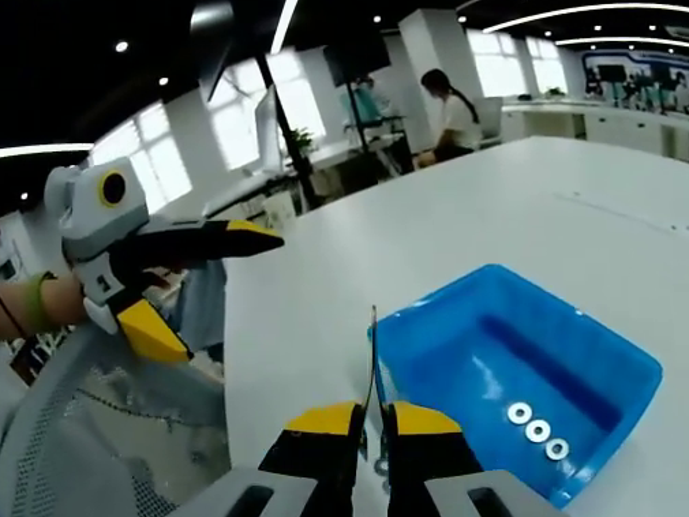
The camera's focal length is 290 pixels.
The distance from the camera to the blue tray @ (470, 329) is 22 centimetres.
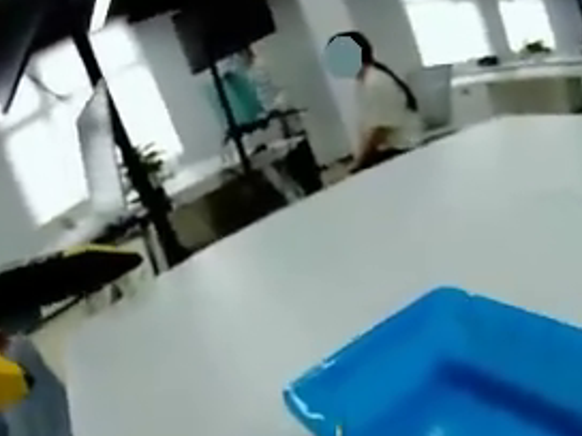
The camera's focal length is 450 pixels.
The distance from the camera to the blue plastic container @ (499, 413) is 21 centimetres.
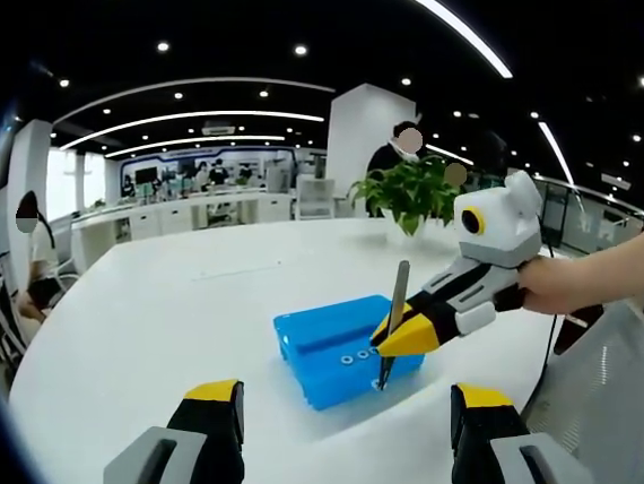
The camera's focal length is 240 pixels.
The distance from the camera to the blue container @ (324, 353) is 29 centimetres.
